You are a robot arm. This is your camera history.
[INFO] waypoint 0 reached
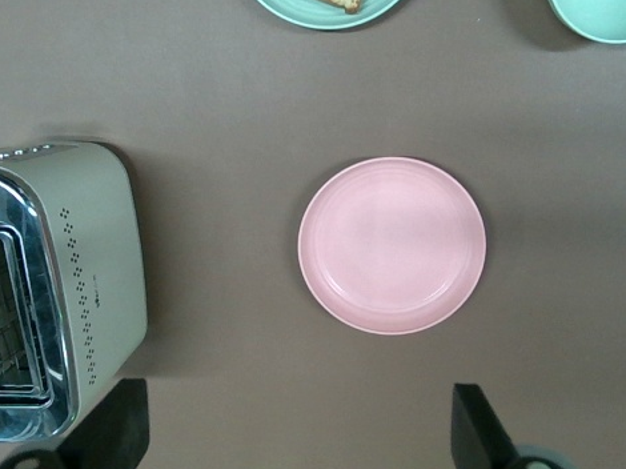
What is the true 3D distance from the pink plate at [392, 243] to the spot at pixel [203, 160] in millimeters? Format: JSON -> {"answer_mm": 226}
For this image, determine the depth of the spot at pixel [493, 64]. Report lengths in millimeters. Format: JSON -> {"answer_mm": 507}
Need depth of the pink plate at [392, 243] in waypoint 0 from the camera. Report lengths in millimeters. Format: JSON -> {"answer_mm": 568}
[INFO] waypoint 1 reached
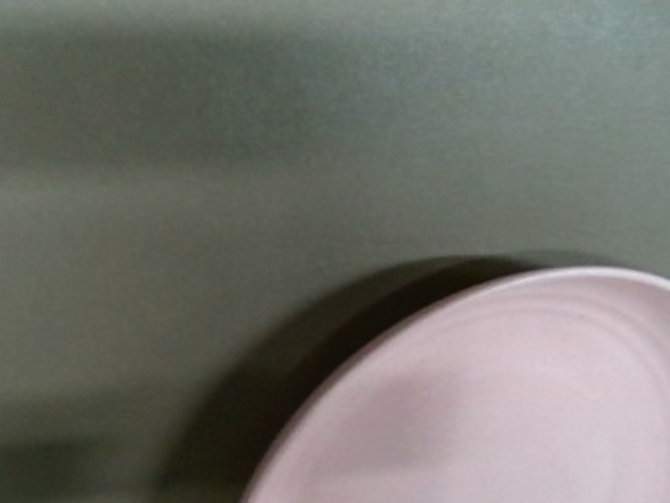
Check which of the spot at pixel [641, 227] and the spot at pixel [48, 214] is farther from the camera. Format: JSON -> {"answer": "spot at pixel [641, 227]"}
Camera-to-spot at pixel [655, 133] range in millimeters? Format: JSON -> {"answer_mm": 247}
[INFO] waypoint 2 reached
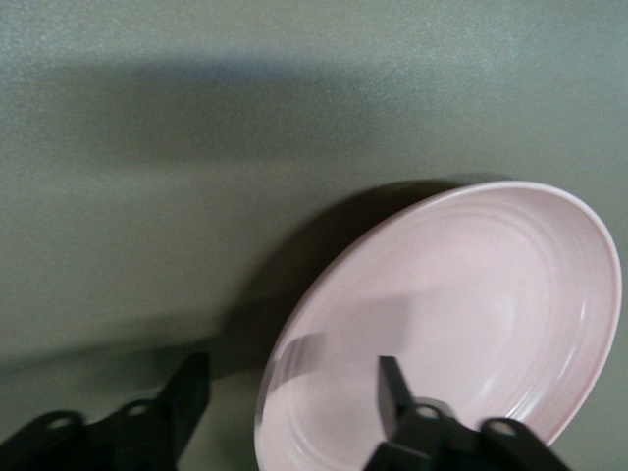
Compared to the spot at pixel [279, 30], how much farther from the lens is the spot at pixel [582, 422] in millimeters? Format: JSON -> {"answer_mm": 160}
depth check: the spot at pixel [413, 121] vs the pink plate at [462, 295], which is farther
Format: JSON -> {"answer": "pink plate at [462, 295]"}
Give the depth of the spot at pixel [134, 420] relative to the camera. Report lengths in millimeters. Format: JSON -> {"answer_mm": 107}
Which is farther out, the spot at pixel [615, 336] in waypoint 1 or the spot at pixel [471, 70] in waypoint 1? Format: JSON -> {"answer": "spot at pixel [615, 336] in waypoint 1"}
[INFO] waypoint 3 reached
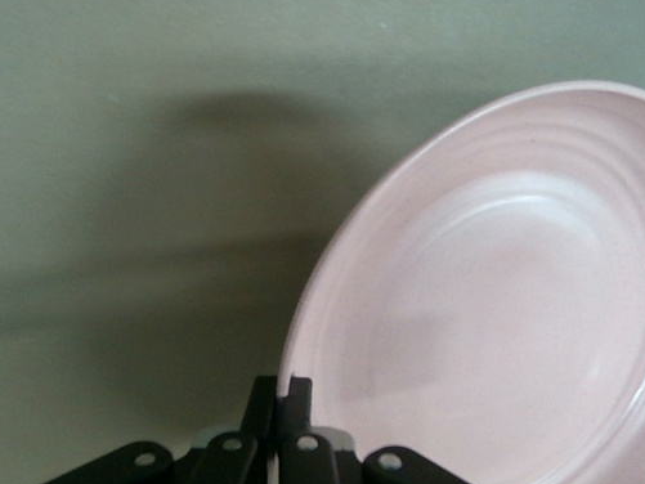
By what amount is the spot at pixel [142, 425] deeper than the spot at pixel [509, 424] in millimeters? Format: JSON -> {"answer_mm": 75}
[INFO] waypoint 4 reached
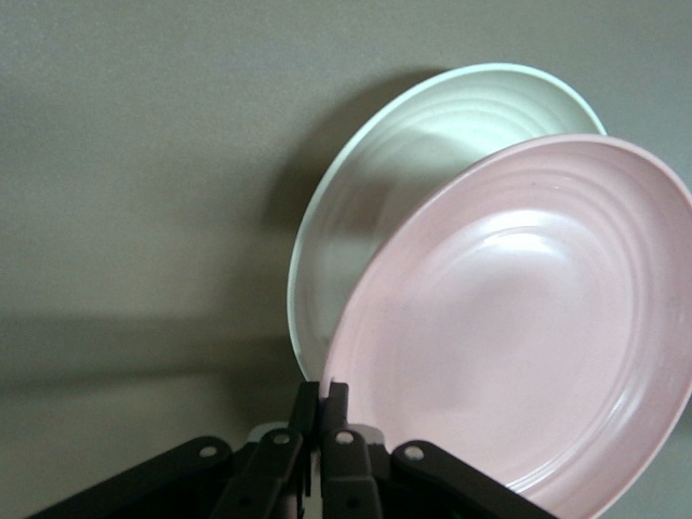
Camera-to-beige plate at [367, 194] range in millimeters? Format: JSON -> {"answer_mm": 188}
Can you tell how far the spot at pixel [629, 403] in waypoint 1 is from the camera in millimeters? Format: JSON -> {"answer_mm": 265}
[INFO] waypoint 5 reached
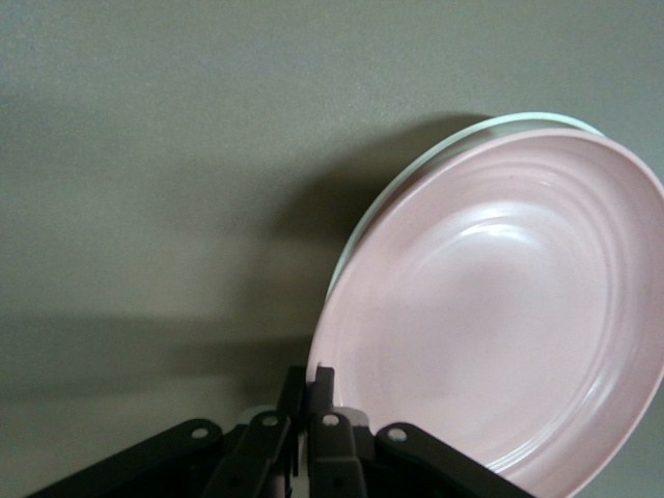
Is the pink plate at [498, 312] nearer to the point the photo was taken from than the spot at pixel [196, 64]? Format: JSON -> {"answer": false}
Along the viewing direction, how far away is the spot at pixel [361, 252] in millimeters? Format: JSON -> {"answer_mm": 136}
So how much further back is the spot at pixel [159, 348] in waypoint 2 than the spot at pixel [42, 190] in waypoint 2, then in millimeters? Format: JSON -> {"answer_mm": 32}
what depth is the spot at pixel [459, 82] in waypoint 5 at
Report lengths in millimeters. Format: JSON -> {"answer_mm": 181}
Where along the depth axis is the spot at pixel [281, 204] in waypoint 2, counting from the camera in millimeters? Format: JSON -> {"answer_mm": 148}
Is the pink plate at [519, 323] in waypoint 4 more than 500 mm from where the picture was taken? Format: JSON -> {"answer": false}
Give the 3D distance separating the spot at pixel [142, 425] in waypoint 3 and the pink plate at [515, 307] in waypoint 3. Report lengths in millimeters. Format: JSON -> {"answer_mm": 218}
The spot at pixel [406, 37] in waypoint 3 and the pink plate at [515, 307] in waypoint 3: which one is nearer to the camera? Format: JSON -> {"answer": "pink plate at [515, 307] in waypoint 3"}
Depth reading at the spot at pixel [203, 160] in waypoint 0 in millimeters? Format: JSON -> {"answer_mm": 565}
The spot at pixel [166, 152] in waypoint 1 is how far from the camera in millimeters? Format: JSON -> {"answer_mm": 188}
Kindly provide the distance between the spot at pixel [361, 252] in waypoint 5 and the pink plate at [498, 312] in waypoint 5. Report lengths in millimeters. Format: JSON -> {"answer_mm": 88}
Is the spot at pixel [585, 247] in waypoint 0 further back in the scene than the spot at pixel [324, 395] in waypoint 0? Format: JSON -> {"answer": false}
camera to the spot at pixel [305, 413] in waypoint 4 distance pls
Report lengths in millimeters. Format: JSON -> {"answer_mm": 136}
